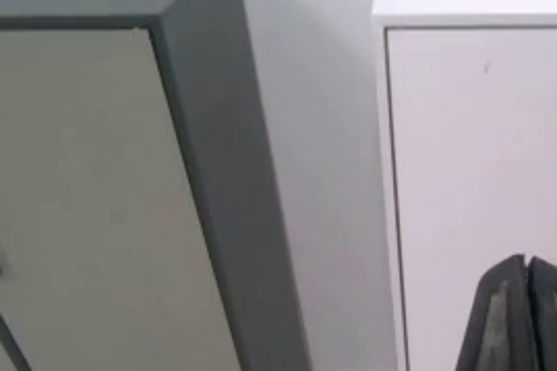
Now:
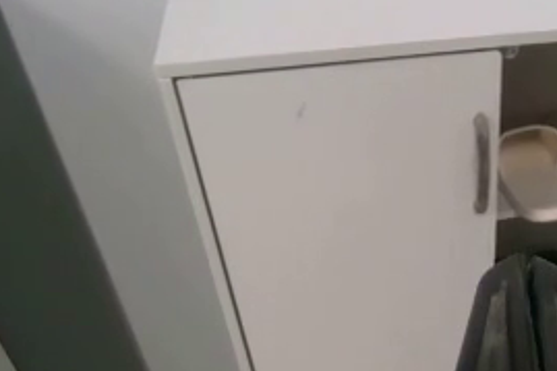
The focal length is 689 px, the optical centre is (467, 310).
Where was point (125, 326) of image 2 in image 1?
[289, 260]
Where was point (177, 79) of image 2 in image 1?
[388, 29]
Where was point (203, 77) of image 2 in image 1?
[412, 29]
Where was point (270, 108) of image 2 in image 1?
[462, 63]
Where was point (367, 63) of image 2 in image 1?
[553, 29]
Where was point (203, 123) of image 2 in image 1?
[405, 71]
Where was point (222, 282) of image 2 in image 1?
[394, 217]
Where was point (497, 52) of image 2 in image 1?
out of view
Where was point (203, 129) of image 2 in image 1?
[404, 76]
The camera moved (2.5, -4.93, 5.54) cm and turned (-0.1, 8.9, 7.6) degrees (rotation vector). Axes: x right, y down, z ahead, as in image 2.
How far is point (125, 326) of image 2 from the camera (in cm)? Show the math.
Same point in image 1: (289, 260)
Lens distortion: small
Without the rotation = (289, 260) rotated by (0.1, -8.9, -7.6) degrees = (164, 289)
Parallax in x = 164 − 125 = 39 px
Pixels from centre = 164 − 467 = -303 px
Depth = (focal length × move right − pixels from centre × move ahead) ÷ parallax = (689 × 2.5 − (-303) × 5.54) ÷ 39 = (1722.5 − (-1678.62)) ÷ 39 = 3401.12 ÷ 39 = 87.2 cm
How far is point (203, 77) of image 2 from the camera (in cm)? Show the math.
Same point in image 1: (412, 29)
Lens distortion: small
Without the rotation = (412, 29) rotated by (0.1, -8.9, -7.6) degrees = (264, 37)
Parallax in x = 264 − 203 = 61 px
Pixels from centre = 264 − 467 = -203 px
Depth = (focal length × move right − pixels from centre × move ahead) ÷ parallax = (689 × 2.5 − (-203) × 5.54) ÷ 61 = (1722.5 − (-1124.62)) ÷ 61 = 2847.12 ÷ 61 = 46.7 cm
